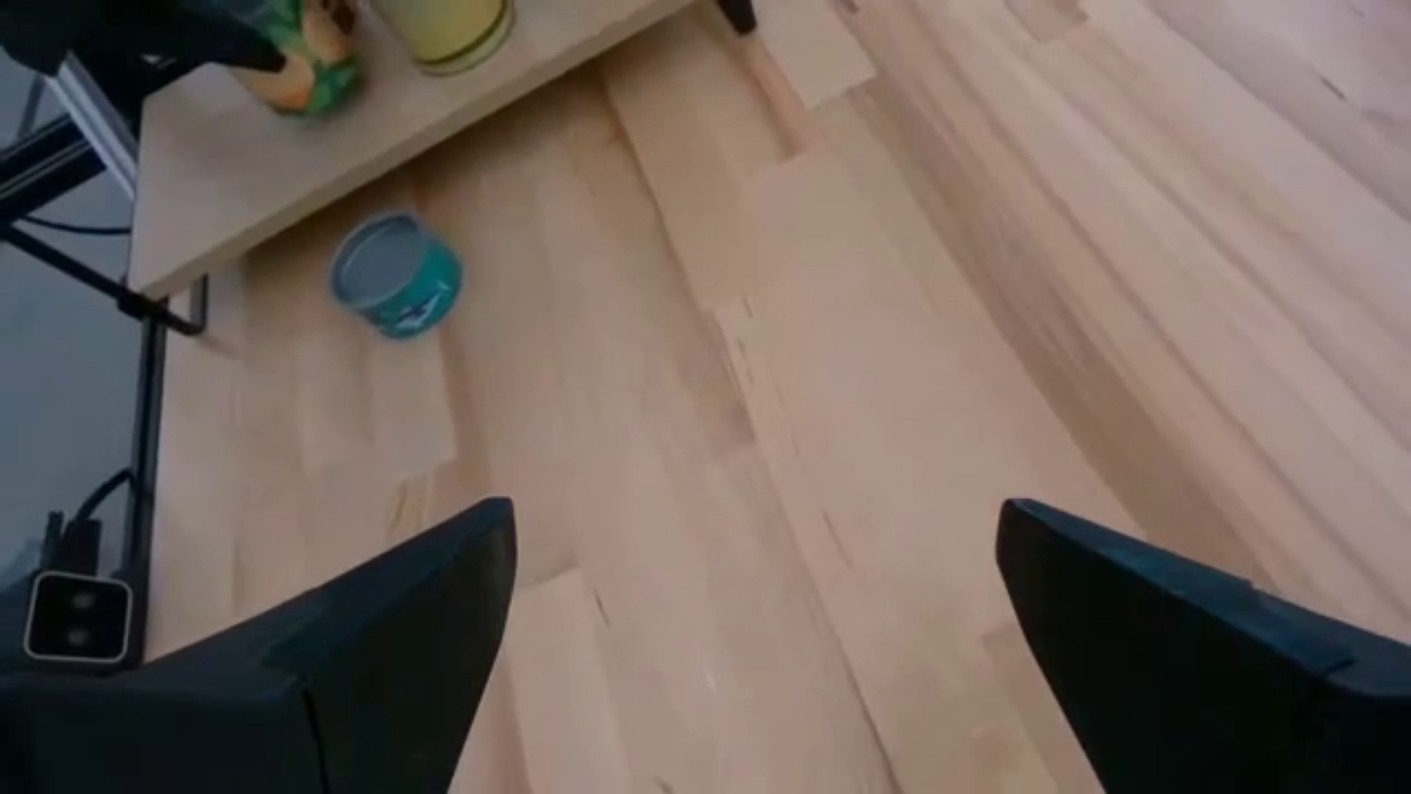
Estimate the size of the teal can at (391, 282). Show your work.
Physical size: about 5.6 cm
Edges: (362, 314), (433, 236)
Apparent size = sqrt((433 - 362)^2 + (314 - 236)^2) = 105 px
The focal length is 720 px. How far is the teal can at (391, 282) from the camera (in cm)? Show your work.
Depth = focal length * physical size / apparent size = 720 * 5.6 / 105 = 38.4 cm
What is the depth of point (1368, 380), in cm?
24.9
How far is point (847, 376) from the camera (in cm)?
30.9
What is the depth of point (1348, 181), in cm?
27.8
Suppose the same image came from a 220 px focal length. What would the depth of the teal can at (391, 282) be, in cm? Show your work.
Depth = focal length * physical size / apparent size = 220 * 5.6 / 105 = 11.7 cm
